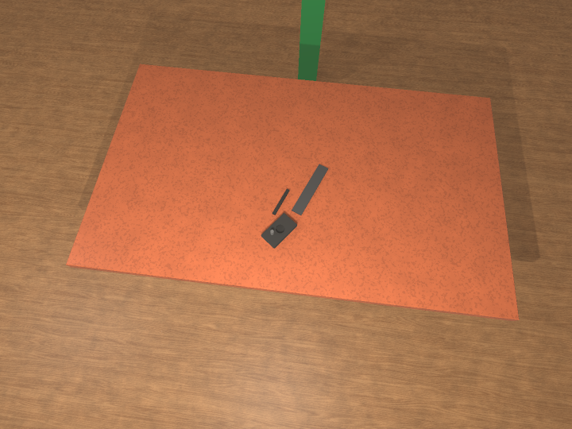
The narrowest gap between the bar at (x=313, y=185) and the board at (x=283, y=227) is 2.4 cm.
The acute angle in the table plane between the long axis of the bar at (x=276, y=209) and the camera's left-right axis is 62°.
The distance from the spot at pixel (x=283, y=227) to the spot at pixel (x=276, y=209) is 6.0 cm.
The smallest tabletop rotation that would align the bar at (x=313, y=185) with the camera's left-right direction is 61°.
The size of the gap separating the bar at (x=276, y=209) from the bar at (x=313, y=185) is 3.5 cm.
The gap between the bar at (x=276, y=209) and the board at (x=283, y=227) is 1.7 cm.
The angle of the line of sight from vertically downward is 23°.
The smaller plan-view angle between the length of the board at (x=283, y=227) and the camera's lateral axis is 46°.
